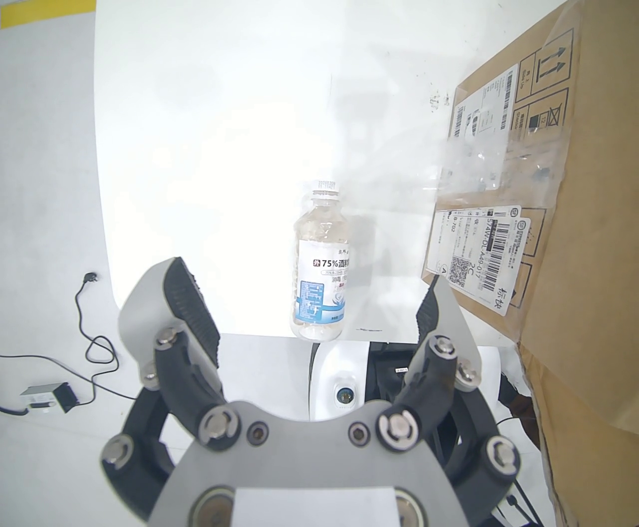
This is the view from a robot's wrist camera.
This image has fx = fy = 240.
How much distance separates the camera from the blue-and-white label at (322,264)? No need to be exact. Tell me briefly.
Roughly 25 cm.
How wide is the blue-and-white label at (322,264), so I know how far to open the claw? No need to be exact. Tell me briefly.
Maybe 5 cm.
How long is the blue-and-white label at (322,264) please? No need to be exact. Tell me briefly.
around 9 cm
